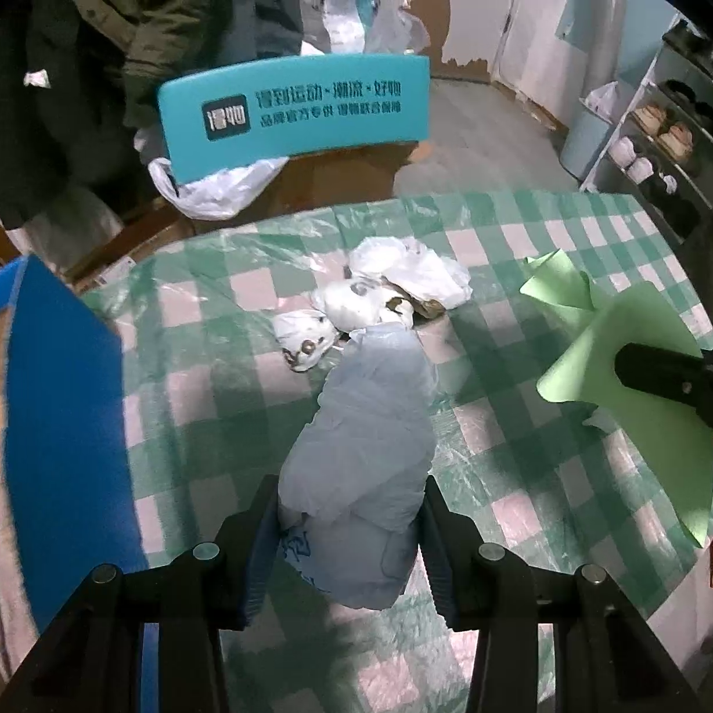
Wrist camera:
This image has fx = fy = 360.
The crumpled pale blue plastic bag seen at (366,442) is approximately 42 mm in width.
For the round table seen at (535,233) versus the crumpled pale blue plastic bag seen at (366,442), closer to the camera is the crumpled pale blue plastic bag.
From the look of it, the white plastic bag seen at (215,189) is 353 mm from the camera.
